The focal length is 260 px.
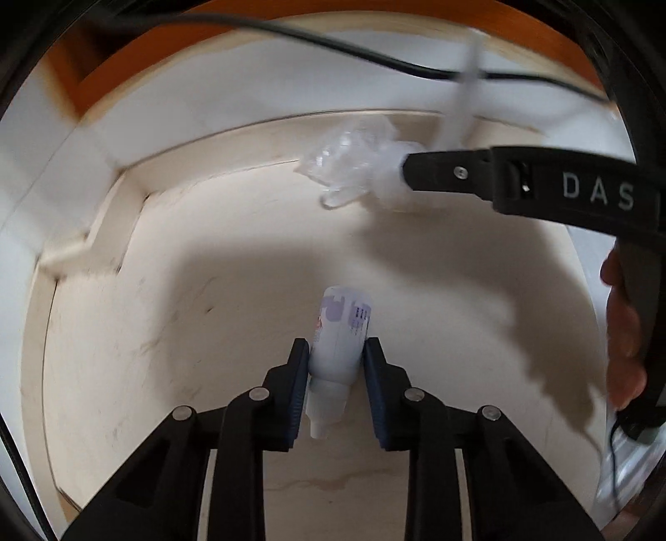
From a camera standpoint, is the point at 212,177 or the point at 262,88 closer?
the point at 262,88

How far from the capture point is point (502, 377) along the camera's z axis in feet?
0.330

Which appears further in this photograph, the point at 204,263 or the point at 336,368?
the point at 204,263

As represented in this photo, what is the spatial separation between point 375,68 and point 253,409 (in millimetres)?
191

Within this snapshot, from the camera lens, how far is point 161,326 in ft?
0.413

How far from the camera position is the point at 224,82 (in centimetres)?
12.1

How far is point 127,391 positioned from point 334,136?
215mm

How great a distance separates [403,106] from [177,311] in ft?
0.655

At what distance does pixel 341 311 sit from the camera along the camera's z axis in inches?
4.22

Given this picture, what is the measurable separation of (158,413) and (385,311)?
137mm

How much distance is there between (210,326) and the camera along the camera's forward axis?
124 mm

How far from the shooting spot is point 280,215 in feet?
0.485

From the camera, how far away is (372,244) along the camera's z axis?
135 mm

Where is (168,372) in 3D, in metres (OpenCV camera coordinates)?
(-0.091, 0.050, 0.115)

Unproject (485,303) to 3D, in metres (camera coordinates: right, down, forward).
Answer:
(0.080, 0.011, 0.116)

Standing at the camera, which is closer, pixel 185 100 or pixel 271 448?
pixel 271 448

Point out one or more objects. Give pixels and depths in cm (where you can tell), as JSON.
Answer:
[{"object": "crumpled clear plastic bag", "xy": [353, 167]}, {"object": "small white bottle", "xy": [338, 342], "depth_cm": 10.5}, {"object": "cream floor", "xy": [174, 333], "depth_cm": 12.4}]

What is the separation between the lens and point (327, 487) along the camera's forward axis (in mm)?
89
